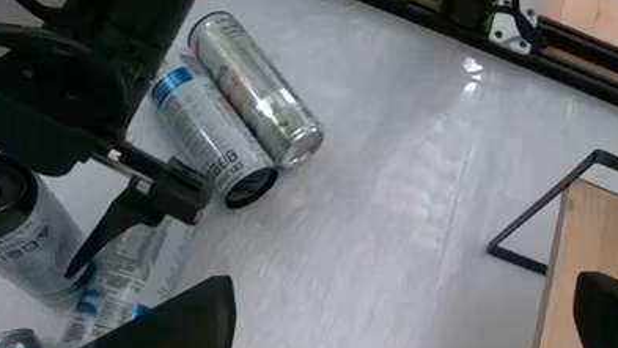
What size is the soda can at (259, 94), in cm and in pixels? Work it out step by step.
True span ~ 16.4 cm
Edges: (201, 21), (309, 156)
Span in pixels = sqrt((309 - 201)**2 + (156 - 21)**2) = 173 px
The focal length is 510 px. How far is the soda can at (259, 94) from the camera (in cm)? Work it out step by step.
Distance = focal length * true span / span in pixels = 510 * 16.4 / 173 = 48.3 cm
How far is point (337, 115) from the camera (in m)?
0.53
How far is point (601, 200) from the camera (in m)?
0.36
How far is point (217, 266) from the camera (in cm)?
44.4
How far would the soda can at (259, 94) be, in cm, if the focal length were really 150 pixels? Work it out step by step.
Distance = focal length * true span / span in pixels = 150 * 16.4 / 173 = 14.2 cm
